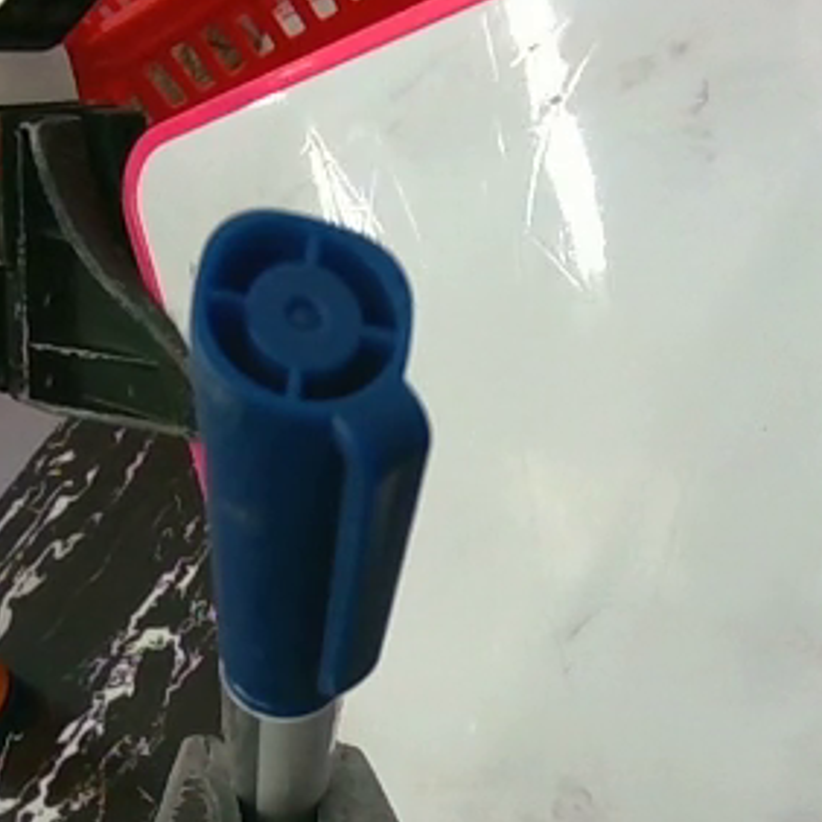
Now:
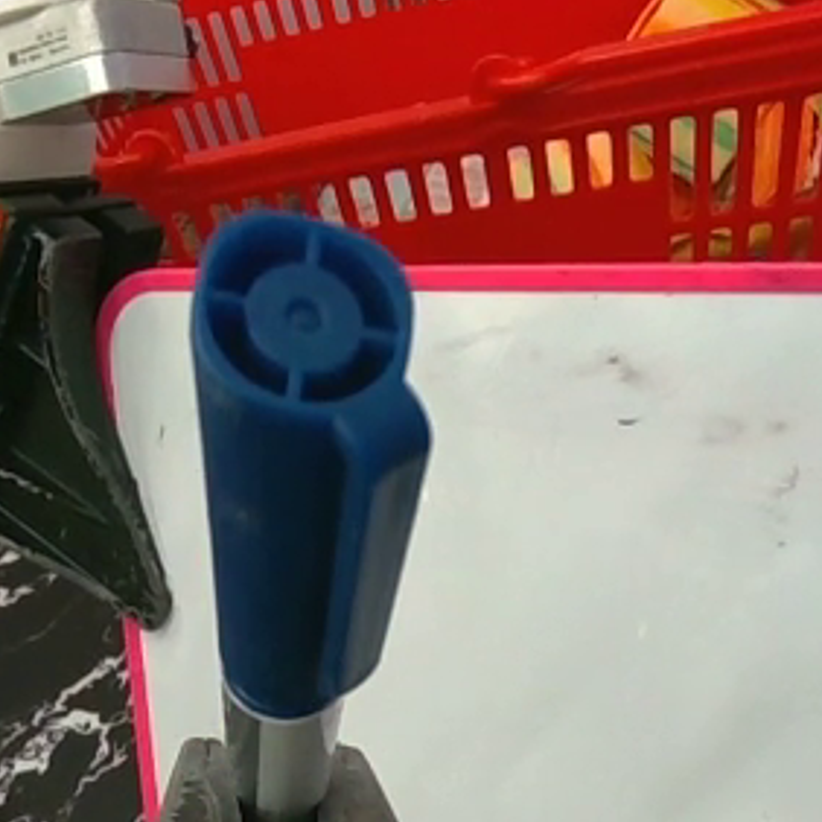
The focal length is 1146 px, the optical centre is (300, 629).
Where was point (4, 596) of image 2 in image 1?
[59, 548]
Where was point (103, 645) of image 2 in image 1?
[157, 564]
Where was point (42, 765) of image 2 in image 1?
[129, 688]
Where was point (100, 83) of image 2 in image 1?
moved
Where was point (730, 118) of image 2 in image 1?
out of view
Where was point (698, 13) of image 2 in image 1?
out of view
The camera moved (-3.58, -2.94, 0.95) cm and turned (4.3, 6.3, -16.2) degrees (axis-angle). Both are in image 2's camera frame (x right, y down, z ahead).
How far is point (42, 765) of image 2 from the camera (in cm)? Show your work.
Same point in image 1: (129, 688)
Lens distortion: small
With the camera's turn undone = (129, 688) rotated by (-4.3, -6.3, 16.2) degrees = (-24, 706)
Shift in x = -24 - 42 = -66 px
Pixels from centre = -24 - 300 = -324 px
Depth = (focal length * move right - pixels from centre * move ahead) / shift = (1146 * (-3.58) - (-324) * 0.95) / (-66) = (-4102.68 - (-307.8)) / (-66) = -3794.88 / (-66) = 57.5 cm
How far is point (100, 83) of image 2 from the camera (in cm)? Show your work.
Same point in image 1: it moved, so can't triangulate
Depth by eye ~ 27.9 cm
